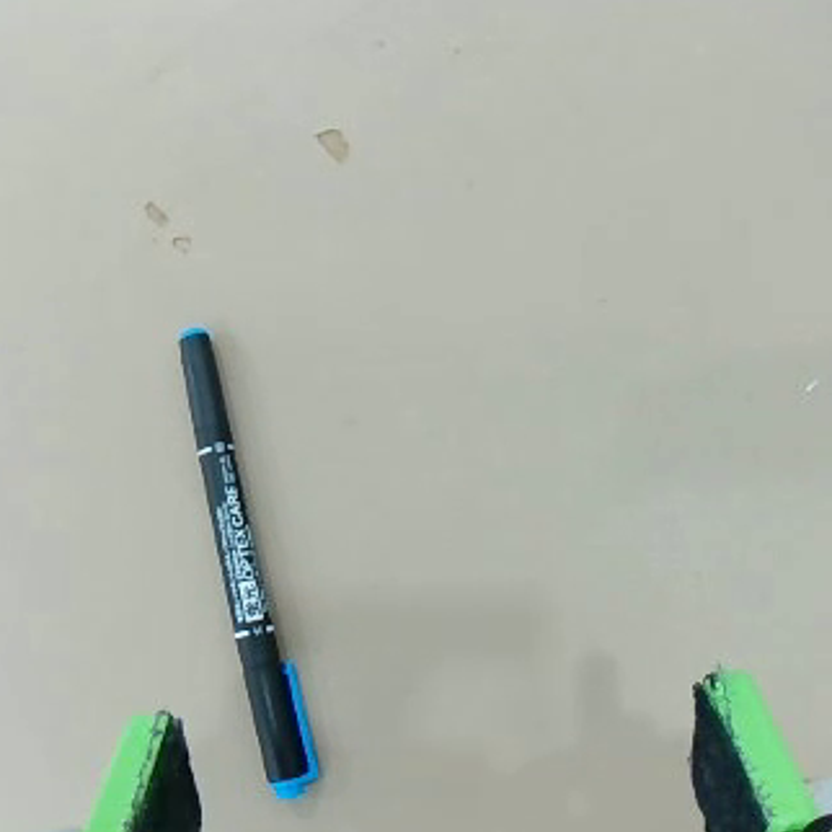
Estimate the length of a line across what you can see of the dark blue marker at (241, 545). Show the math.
Actual size ~ 13.2 cm
Edges: (192, 328), (298, 795)
Apparent size = sqrt((298 - 192)**2 + (795 - 328)**2) = 479 px
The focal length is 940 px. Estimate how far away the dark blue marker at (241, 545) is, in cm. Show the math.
Depth = focal length * actual size / apparent size = 940 * 13.2 / 479 = 25.9 cm
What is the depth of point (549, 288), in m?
0.251
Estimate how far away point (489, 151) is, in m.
0.258
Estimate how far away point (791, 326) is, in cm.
23.9
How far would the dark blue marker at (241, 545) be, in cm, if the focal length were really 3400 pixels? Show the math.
Depth = focal length * actual size / apparent size = 3400 * 13.2 / 479 = 93.7 cm
